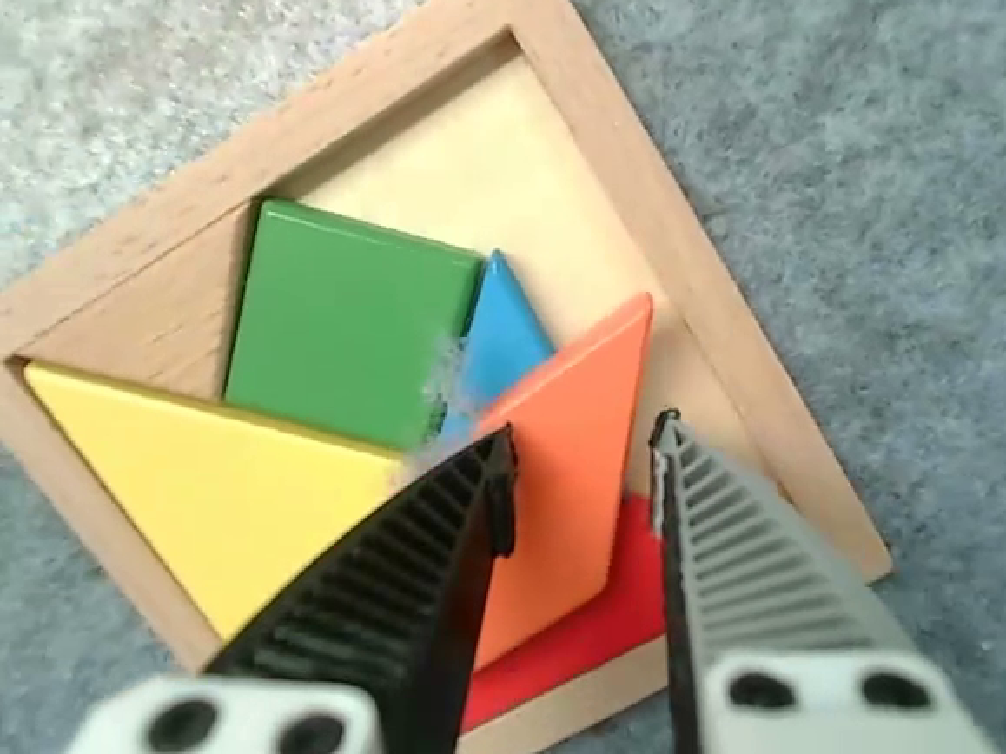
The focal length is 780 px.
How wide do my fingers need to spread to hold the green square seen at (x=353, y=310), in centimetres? 3.3 centimetres.
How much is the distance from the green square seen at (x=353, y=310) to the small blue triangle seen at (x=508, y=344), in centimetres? 2.6 centimetres.
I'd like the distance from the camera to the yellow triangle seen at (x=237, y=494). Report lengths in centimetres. 13.6 centimetres.
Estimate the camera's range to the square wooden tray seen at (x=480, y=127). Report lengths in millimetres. 128 millimetres.
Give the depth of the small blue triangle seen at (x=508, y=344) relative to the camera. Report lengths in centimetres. 12.9 centimetres.
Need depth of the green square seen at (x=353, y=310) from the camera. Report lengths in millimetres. 128 millimetres.
